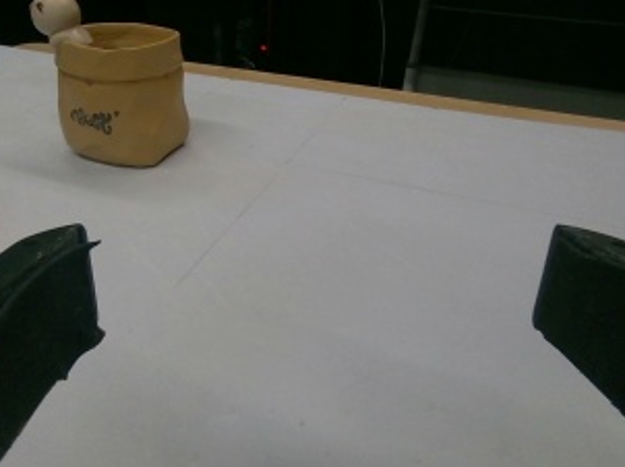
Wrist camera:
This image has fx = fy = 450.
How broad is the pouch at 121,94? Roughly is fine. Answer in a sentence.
A grasp on the pouch at 121,94 requires a jaw opening of about 8 centimeters.

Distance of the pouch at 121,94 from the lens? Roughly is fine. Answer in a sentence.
The camera is separated from the pouch at 121,94 by 27 centimeters.

